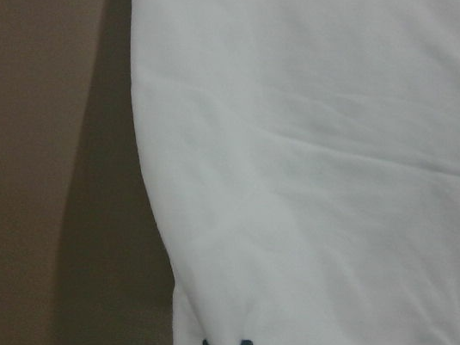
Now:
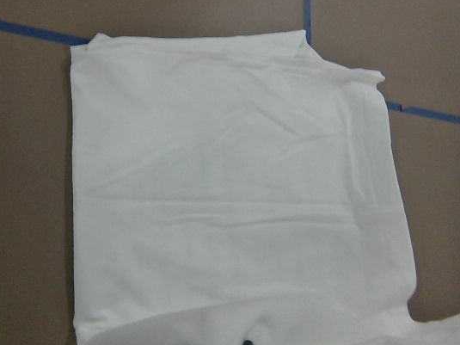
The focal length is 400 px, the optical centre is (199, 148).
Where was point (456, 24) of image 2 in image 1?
out of view
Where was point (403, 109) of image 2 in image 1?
out of view
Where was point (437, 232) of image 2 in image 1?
out of view
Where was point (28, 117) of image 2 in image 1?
out of view
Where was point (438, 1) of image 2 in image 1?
out of view
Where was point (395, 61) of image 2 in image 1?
out of view
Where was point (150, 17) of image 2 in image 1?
out of view
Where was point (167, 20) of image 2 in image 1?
out of view
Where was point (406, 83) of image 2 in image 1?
out of view
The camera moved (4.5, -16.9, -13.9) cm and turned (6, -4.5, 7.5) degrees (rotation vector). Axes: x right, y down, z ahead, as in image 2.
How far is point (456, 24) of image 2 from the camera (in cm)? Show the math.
Same point in image 1: out of view, so can't triangulate
Depth ≈ 53.2 cm
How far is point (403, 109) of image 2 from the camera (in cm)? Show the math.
Same point in image 1: out of view, so can't triangulate
Depth ≈ 47.7 cm
